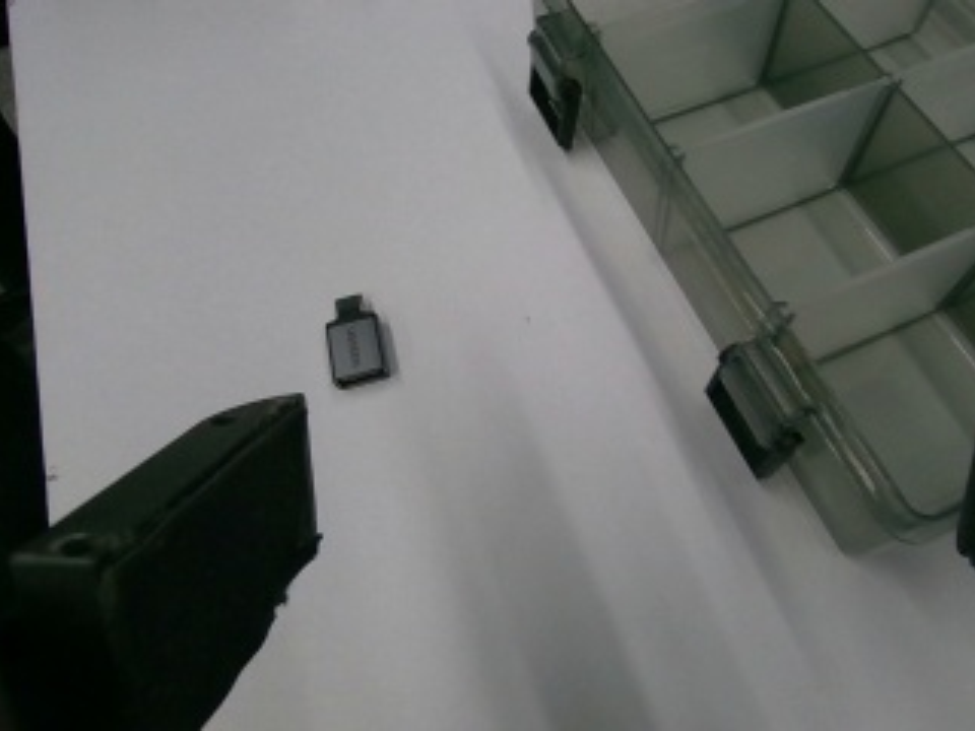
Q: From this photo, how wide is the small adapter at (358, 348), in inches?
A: 0.6 in
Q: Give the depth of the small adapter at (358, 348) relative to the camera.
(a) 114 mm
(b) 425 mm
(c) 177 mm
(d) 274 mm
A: c
